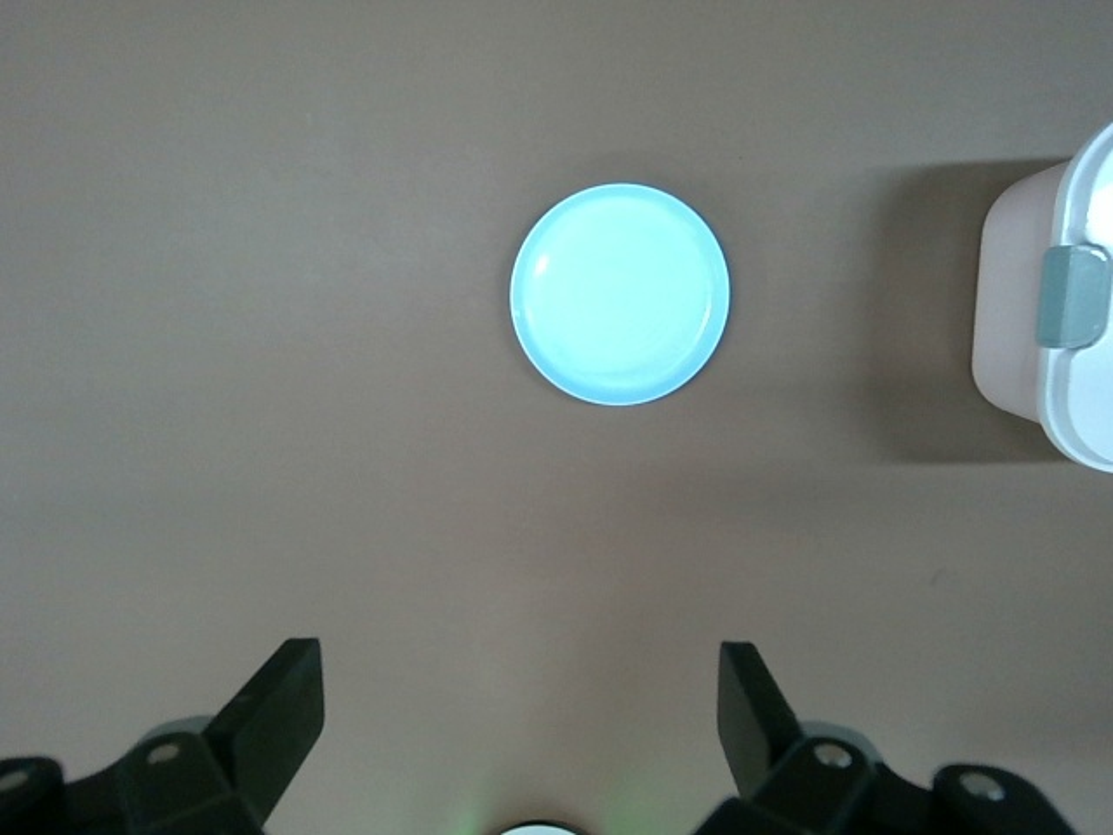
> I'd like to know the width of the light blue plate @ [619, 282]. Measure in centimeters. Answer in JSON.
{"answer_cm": 18.7}
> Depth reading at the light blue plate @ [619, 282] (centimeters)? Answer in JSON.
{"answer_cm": 58.2}
